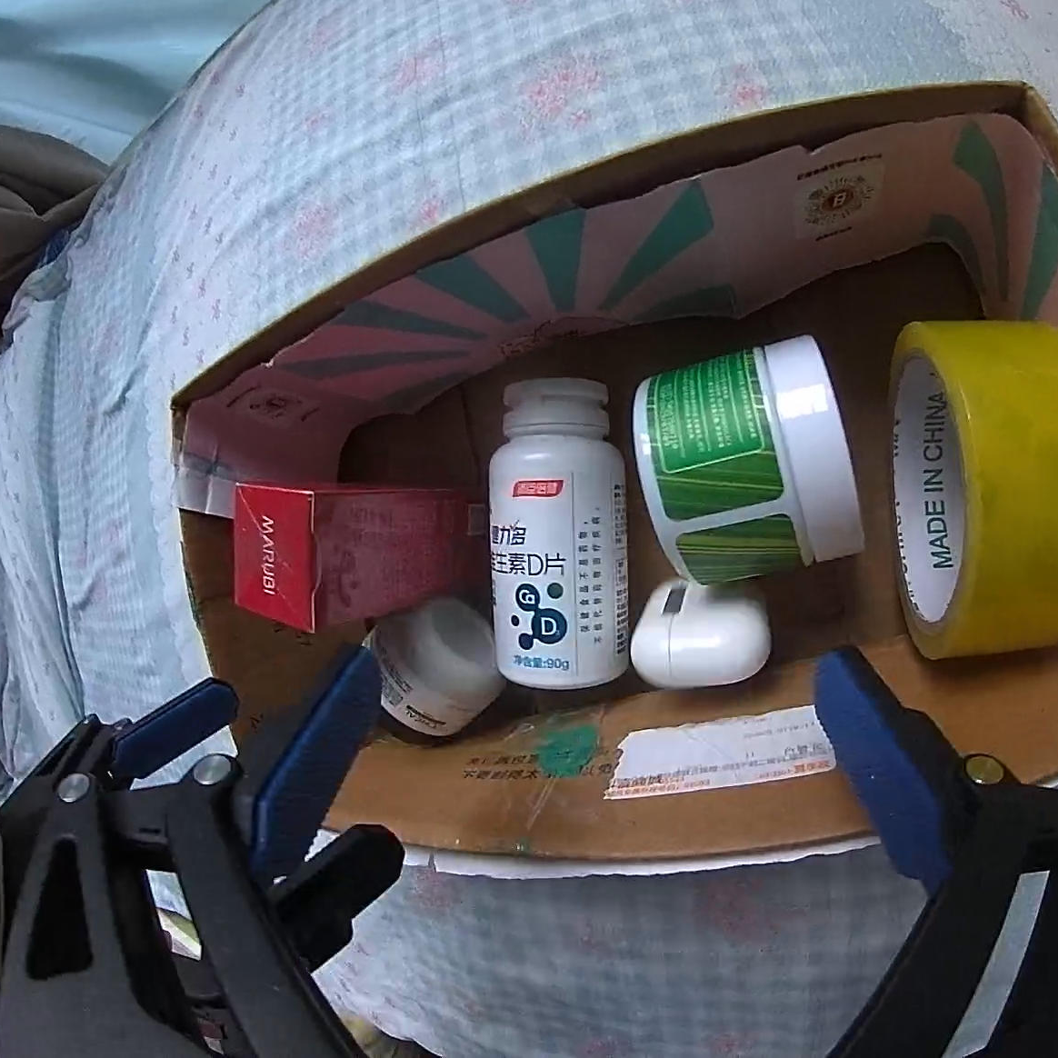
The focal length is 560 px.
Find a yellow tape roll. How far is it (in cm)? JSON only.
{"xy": [1008, 461], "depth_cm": 9.4}
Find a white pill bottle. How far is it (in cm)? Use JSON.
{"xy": [558, 481], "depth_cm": 18.6}
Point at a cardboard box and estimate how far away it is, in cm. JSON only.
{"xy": [524, 789], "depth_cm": 15.9}
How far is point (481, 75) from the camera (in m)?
0.236
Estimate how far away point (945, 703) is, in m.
0.125
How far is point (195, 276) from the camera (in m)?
0.332
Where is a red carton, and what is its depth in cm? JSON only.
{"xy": [331, 555], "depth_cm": 15.2}
